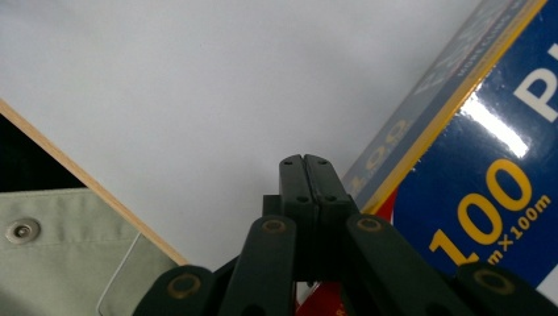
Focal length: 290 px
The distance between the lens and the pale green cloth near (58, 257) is 0.150 metres.
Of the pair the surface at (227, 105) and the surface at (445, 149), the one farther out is the surface at (227, 105).
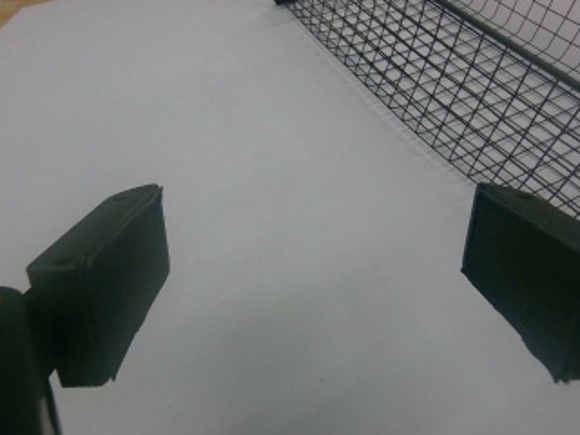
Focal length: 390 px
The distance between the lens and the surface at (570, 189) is 0.214 metres.
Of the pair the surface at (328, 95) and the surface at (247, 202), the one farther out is the surface at (328, 95).
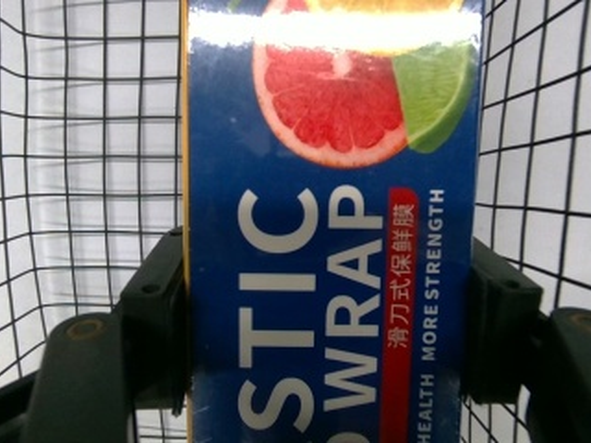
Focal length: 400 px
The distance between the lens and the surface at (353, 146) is 0.062 metres.
